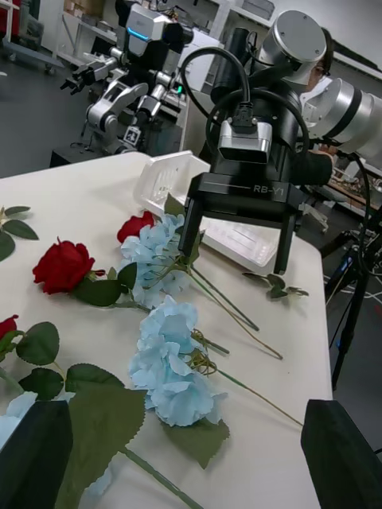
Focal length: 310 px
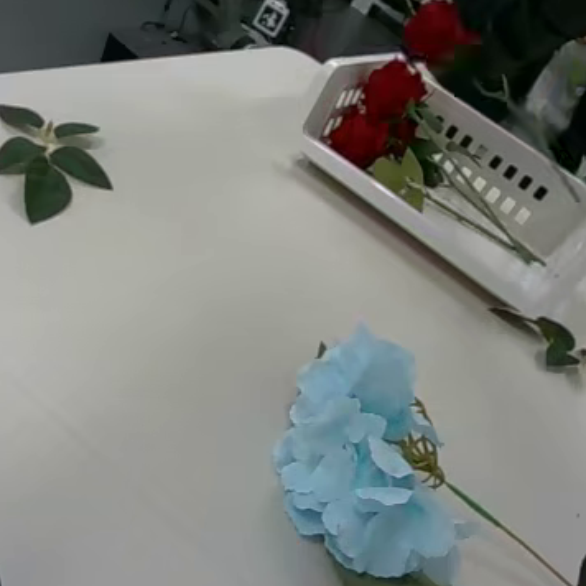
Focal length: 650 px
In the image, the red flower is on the right.
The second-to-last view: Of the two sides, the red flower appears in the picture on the left.
